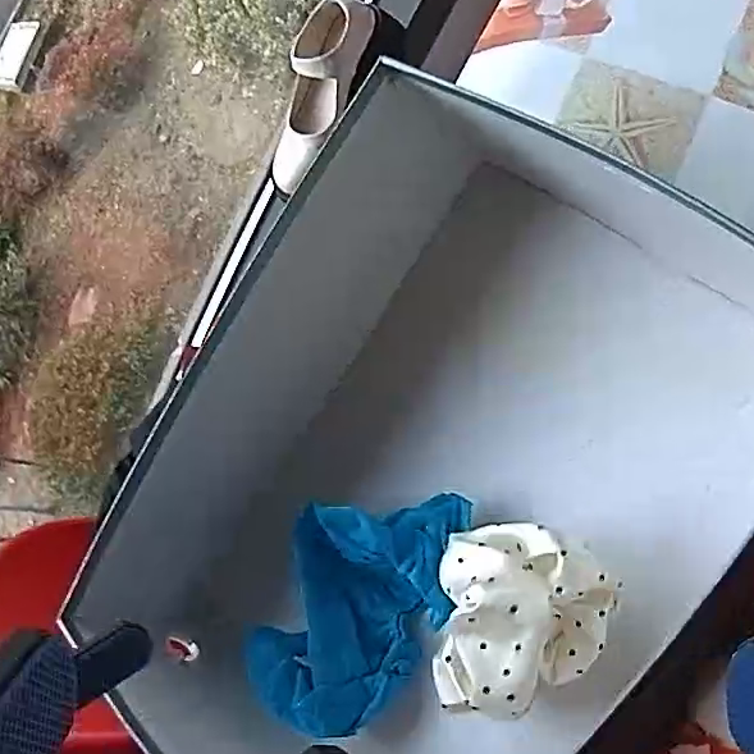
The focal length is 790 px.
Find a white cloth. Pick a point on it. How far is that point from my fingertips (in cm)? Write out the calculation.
Where the fingertips would meet: at (404, 626), depth ≈ 12.9 cm
White cloth: at (525, 616), depth ≈ 28.1 cm
Forward = object depth − fingertip depth = 28.1 − 12.9 = 15.2 cm
Right of the fingertips ≈ 4.6 cm
Down from the fingertips ≈ 4.0 cm
Total distance = √(forward² + right² + down²) = √(15.2² + 4.6² + 4.0²) = 16.4 cm
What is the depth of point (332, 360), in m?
0.37
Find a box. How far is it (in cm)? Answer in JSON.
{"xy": [250, 353], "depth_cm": 32.5}
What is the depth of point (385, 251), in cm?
35.3
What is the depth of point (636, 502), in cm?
31.0
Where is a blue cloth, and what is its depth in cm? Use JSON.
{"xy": [352, 622], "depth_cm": 34.0}
